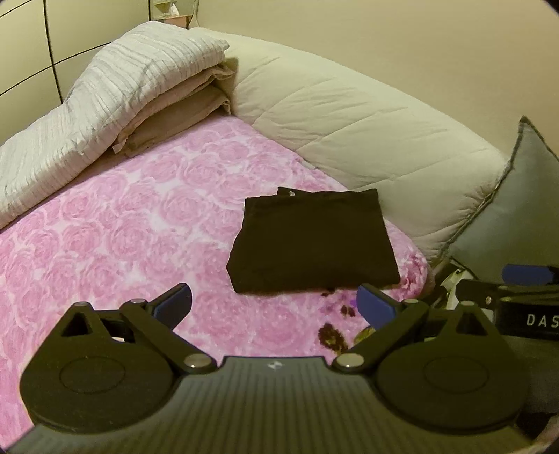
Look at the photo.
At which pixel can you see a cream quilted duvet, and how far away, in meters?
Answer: (x=349, y=115), 0.58 meters
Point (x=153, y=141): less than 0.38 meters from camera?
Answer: nope
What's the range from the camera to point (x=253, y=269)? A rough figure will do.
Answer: About 0.49 meters.
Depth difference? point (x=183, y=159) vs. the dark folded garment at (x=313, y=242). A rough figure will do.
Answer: Roughly 0.21 meters farther from the camera.
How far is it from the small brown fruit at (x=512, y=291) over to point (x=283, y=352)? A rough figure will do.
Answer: I can't see the small brown fruit here.
